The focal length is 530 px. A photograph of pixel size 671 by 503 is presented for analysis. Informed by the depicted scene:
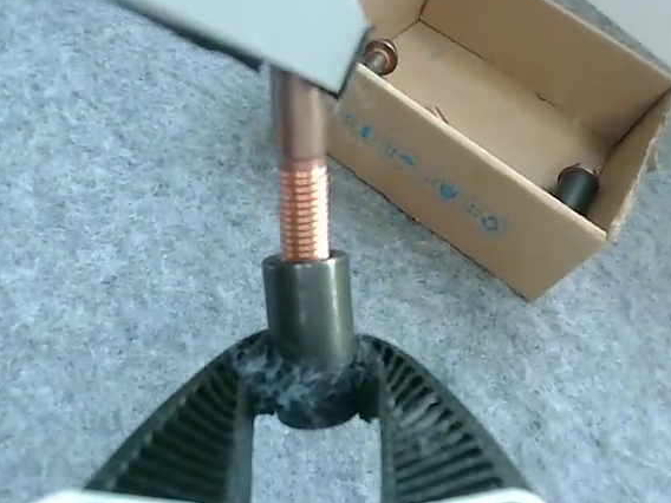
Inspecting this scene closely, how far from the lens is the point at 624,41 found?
41.3 cm

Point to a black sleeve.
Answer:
(308, 311)

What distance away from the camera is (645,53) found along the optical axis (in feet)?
1.348

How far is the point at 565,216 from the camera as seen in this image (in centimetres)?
20.0

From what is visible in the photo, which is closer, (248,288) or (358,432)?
(358,432)

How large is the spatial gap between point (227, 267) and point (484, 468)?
0.149 metres

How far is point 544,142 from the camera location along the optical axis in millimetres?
308

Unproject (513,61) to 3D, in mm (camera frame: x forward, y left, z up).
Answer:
(323, -109, 116)

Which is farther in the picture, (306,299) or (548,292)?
(548,292)

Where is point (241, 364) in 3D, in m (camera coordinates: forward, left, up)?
(0.106, 0.018, -0.022)

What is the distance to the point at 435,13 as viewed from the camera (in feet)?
1.088

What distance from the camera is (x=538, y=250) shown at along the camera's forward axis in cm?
21.7

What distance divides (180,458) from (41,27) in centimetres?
25.6

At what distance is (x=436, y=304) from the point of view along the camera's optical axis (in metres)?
0.228

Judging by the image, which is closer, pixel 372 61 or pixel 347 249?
pixel 347 249

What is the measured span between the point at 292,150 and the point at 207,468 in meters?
0.053

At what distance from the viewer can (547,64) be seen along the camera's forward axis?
1.026 ft

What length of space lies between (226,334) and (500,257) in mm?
120
